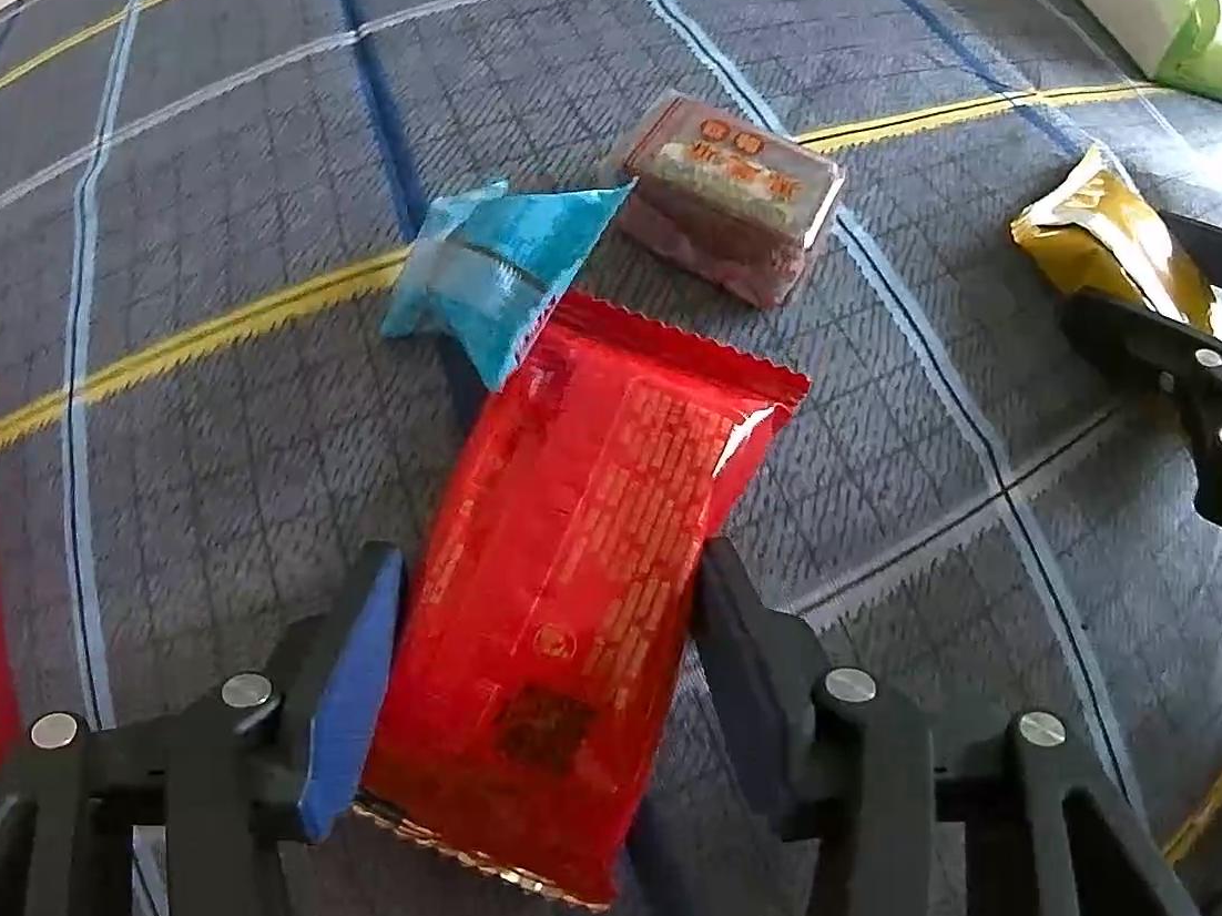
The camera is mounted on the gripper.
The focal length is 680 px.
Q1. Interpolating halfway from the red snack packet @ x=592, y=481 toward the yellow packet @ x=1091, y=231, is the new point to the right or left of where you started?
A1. Right

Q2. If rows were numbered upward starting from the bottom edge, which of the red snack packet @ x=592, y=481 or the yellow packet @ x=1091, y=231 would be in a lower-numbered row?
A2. The red snack packet

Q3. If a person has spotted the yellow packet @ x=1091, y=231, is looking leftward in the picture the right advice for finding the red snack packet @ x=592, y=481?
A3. Yes

